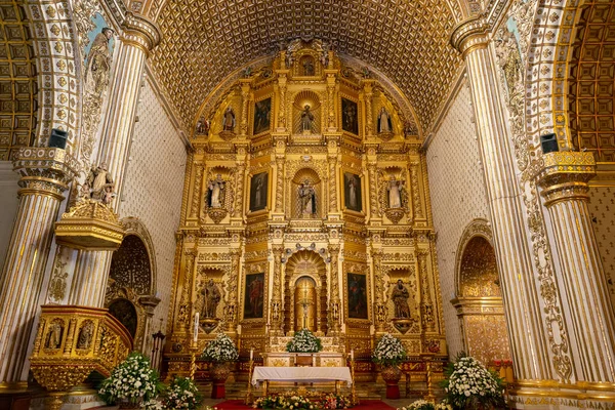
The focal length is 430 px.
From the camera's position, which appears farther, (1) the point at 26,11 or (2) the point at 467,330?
(2) the point at 467,330

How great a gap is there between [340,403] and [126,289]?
8383 mm

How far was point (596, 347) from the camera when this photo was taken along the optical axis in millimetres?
8188

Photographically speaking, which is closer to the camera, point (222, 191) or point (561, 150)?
point (561, 150)

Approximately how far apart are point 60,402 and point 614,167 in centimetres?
1329

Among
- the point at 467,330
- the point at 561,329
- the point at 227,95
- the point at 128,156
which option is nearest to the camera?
the point at 561,329

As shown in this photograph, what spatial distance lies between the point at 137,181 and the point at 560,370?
12679 mm

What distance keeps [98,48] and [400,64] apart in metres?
13.5

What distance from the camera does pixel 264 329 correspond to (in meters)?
16.7

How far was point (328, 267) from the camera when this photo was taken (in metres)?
17.8

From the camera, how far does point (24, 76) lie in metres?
10.0

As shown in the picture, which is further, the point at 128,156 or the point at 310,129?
the point at 310,129

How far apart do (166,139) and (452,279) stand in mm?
12209

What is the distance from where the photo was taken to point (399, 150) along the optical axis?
20.5 m

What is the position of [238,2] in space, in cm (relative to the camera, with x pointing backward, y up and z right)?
(-1880, 875, -299)

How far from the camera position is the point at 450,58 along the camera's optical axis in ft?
53.1

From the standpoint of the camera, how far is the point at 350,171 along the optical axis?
19750 mm

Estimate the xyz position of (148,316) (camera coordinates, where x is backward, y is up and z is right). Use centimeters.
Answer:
(-1523, -389, -558)

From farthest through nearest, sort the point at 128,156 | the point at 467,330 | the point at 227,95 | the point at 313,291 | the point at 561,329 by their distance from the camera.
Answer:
the point at 227,95
the point at 313,291
the point at 467,330
the point at 128,156
the point at 561,329

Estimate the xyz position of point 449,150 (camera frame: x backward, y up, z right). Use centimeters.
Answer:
(-1667, 210, 544)

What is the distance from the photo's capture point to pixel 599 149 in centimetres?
1033

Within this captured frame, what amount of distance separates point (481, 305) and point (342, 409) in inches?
255

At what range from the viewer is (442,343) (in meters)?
16.9
